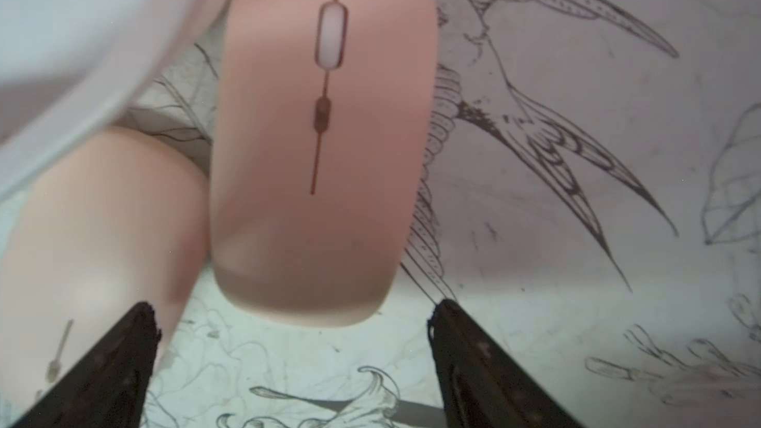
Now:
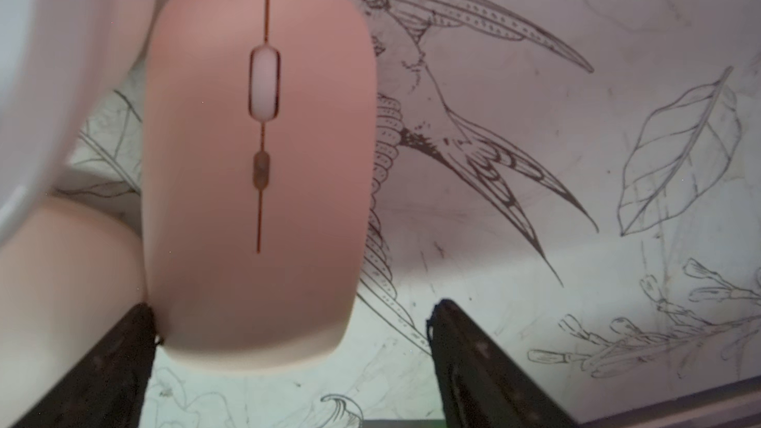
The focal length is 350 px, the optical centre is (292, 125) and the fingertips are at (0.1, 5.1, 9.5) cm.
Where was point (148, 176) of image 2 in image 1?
[221, 117]
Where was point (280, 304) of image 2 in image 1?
[328, 249]
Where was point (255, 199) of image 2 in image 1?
[314, 141]
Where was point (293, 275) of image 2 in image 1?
[343, 222]
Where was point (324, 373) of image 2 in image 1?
[363, 342]
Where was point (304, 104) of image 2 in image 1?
[367, 58]
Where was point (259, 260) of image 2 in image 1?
[313, 204]
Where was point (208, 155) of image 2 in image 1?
[274, 101]
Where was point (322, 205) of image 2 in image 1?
[376, 158]
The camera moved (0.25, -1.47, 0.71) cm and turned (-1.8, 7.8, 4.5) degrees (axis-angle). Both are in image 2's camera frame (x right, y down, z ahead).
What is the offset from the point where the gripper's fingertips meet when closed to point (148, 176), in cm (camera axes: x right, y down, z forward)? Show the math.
In image 1: (221, 117)
Lens distortion: small
Without the rotation = (221, 117) rotated by (1.8, -7.8, -4.5) degrees = (169, 113)
Parallax in y = 113 - 176 = -63 px
Pixels from centre = 113 - 125 = -12 px
Depth = (focal length × move down - pixels from centre × move ahead) / parallax = (350 × (-1.47) - (-12) × 0.71) / (-63) = (-514.5 - (-8.52)) / (-63) = -505.98 / (-63) = 8.0 cm
Right of the camera = (x - centre x) × depth / focal length = (148 - 292) × 8.0 / 350 = -3.3 cm
Down from the camera = (y - centre y) × depth / focal length = (176 - 125) × 8.0 / 350 = 1.2 cm
Offset = (right, down, depth) - fingertips = (-3.3, 1.2, 8.0) - (0.1, 5.1, 9.5) = (-3.4, -3.9, -1.5) cm
If I closed now, would that point be between the fingertips? no
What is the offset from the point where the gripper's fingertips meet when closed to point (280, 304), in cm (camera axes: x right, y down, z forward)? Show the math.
In image 1: (328, 249)
Lens distortion: small
Without the rotation = (328, 249) rotated by (1.8, -7.8, -4.5) degrees = (289, 235)
Parallax in y = 235 - 304 = -69 px
Pixels from centre = 235 - 125 = 110 px
Depth = (focal length × move down - pixels from centre × move ahead) / parallax = (350 × (-1.47) - 110 × 0.71) / (-69) = (-514.5 - 78.1) / (-69) = -592.6 / (-69) = 8.6 cm
Right of the camera ≈ -0.3 cm
Down from the camera ≈ 4.1 cm
Offset = (right, down, depth) - fingertips = (-0.3, 4.1, 8.6) - (0.1, 5.1, 9.5) = (-0.4, -1.0, -0.9) cm
If I closed now, would that point be between the fingertips? maybe
